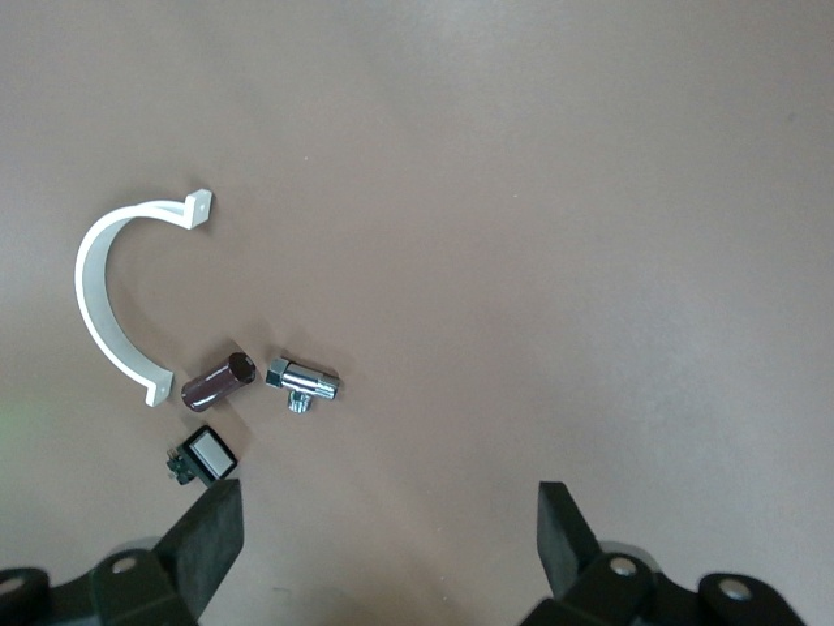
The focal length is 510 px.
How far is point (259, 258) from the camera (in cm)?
40.5
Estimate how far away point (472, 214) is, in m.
0.36
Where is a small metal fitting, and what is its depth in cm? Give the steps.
Position in the image: (305, 384)
Endpoints: (266, 377), (330, 400)
Size in pixels = sqrt((330 - 266)^2 + (400 - 377)^2) = 68 px
Real size: about 5.6 cm
Depth = focal length * real size / size in pixels = 510 * 5.6 / 68 = 42.0 cm
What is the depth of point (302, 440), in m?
0.46
